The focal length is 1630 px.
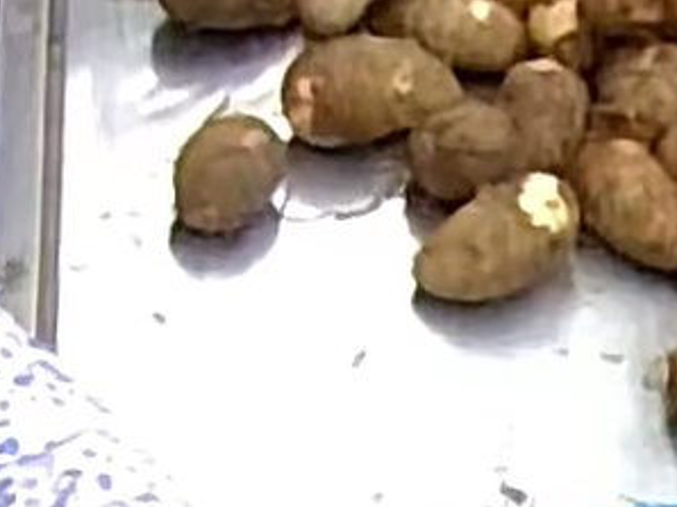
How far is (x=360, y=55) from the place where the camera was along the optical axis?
60.3cm

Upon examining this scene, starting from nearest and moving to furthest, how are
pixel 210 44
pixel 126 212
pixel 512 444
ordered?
pixel 512 444, pixel 126 212, pixel 210 44

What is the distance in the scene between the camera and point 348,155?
617 mm

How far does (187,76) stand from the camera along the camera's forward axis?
0.645 metres

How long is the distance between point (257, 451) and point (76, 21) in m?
0.220

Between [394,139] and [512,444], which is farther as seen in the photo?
[394,139]

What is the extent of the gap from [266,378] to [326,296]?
0.042 metres

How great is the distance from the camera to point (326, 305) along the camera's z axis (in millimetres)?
577

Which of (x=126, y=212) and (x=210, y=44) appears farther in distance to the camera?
(x=210, y=44)

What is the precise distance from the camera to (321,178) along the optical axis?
614 millimetres

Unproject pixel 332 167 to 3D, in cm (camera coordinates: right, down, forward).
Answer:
(-0.2, -3.3, 61.6)

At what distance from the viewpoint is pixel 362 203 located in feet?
1.987

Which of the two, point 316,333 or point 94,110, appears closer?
point 316,333

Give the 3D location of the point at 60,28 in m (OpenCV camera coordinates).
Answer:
(-0.112, -0.090, 0.656)

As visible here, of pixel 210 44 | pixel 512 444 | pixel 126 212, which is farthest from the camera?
pixel 210 44

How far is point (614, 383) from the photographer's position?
1.799ft

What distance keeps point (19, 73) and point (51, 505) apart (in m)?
0.279

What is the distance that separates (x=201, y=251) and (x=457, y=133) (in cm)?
10.2

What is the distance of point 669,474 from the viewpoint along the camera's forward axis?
528 millimetres

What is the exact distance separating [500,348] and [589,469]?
0.197 feet

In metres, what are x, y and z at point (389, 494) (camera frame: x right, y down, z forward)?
(0.016, 0.077, 0.520)

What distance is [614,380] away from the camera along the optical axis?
54.9 centimetres

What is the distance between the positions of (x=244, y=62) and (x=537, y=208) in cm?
15.3
